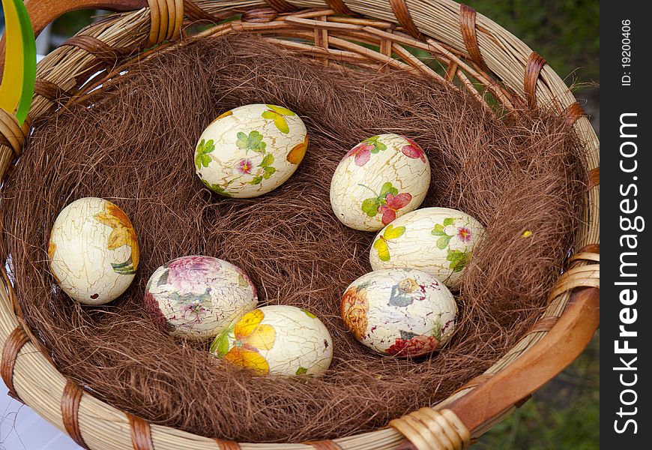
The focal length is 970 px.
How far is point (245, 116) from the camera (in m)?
0.523
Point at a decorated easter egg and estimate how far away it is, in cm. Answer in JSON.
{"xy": [276, 343], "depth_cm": 44.7}
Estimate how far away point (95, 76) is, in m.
0.550
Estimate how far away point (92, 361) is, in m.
0.465
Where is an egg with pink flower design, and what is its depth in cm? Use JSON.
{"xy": [429, 244], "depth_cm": 48.1}
